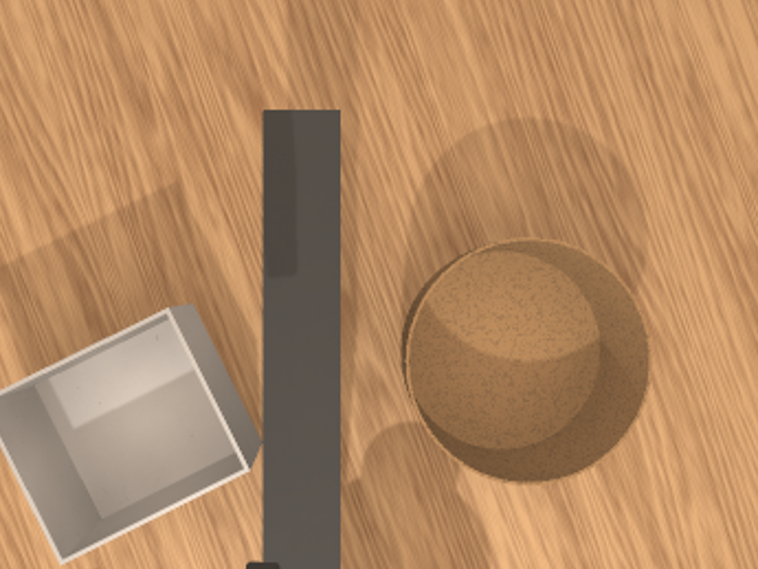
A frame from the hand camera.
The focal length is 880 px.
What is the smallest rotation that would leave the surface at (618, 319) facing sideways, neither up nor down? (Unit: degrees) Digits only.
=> 2
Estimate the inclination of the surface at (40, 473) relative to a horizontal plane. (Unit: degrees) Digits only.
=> 90
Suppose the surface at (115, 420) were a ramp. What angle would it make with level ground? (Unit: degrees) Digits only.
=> 0
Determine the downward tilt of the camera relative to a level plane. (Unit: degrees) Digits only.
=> 87
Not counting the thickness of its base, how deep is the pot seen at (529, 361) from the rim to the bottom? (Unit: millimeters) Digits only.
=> 58
